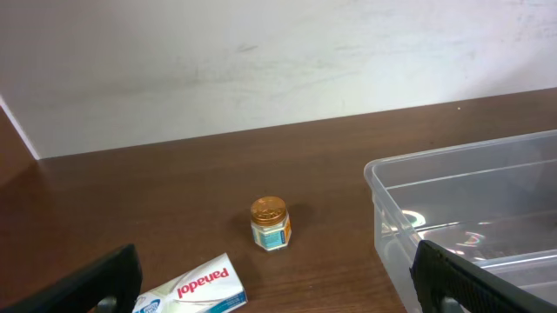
L/R offset to the box at (x=465, y=196): Right: 7.8 in.
the jar lateral position vs fingertips: Left: 0.3 in.
estimated depth of the box at (x=465, y=196): 11.6 in.
